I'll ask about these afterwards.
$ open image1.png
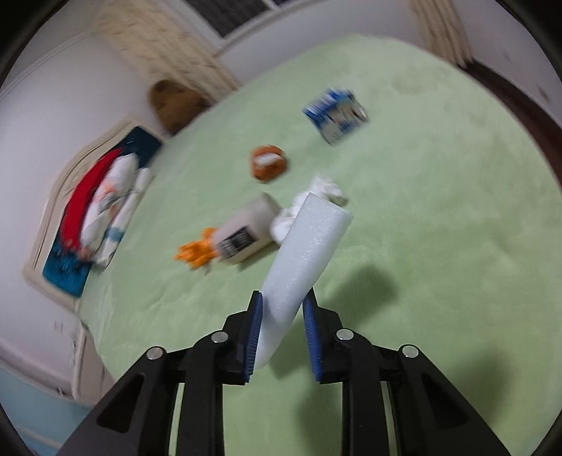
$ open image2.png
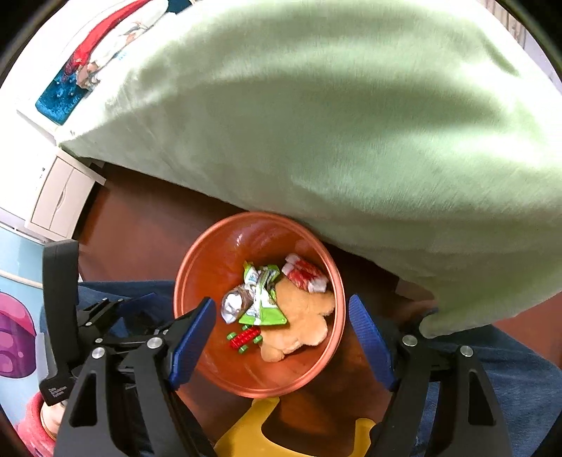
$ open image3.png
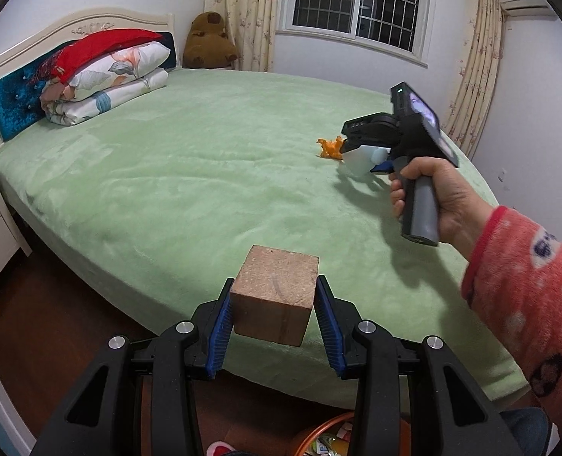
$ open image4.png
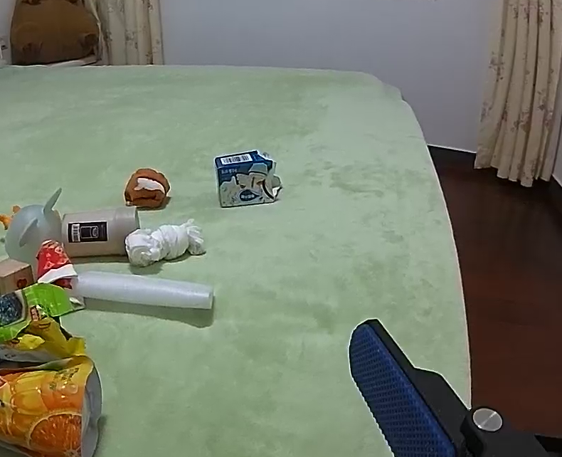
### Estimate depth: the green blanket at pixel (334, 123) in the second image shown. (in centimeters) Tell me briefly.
Somewhere near 9.6 centimetres.

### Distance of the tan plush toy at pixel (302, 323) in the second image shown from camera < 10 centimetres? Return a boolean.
false

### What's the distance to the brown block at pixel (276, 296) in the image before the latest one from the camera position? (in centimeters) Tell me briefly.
9.4 centimetres.

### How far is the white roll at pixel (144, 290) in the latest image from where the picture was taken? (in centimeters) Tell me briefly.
About 34.1 centimetres from the camera.

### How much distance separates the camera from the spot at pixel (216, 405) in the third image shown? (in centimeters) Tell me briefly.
Its depth is about 46.5 centimetres.

